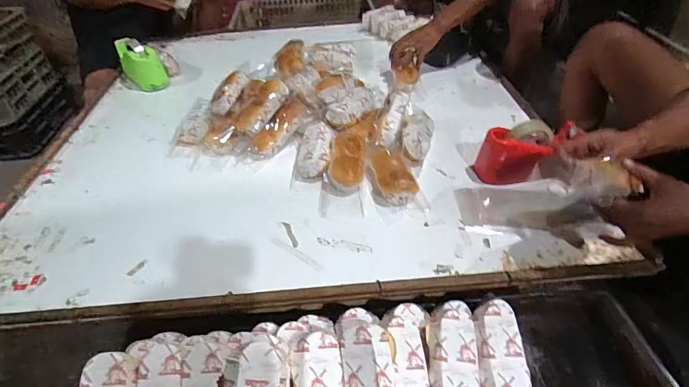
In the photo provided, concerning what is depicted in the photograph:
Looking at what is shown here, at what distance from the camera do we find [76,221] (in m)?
0.753

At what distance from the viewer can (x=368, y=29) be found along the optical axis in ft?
4.852

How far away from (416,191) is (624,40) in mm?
633

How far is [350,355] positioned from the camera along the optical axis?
51.7 centimetres

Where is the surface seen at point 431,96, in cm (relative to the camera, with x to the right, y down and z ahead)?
(25.3, -28.4, 110.2)

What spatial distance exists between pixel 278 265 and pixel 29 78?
1.424 metres

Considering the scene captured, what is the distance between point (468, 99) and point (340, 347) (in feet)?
2.754

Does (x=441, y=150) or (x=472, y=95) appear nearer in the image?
(x=441, y=150)

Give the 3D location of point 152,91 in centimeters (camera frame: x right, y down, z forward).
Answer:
(-60.4, -32.1, 119.0)

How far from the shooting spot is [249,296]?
619mm

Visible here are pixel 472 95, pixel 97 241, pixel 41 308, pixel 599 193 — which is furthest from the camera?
pixel 472 95

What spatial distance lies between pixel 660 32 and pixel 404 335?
2015 millimetres

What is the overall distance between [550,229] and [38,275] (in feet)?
3.053

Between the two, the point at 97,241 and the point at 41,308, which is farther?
the point at 97,241

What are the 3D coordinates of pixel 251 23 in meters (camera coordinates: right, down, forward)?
(-0.483, -0.886, 1.971)

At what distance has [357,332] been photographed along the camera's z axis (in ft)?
1.727

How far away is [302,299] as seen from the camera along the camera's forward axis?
632mm

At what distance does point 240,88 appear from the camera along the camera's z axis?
948mm

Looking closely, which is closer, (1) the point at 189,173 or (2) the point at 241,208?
(2) the point at 241,208

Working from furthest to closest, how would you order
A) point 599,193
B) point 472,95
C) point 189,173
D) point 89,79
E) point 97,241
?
point 89,79 > point 472,95 > point 189,173 > point 97,241 > point 599,193

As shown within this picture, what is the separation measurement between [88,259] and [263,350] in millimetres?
436

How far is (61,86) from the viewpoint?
1.575m

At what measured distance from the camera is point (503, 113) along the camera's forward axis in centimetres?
105.6
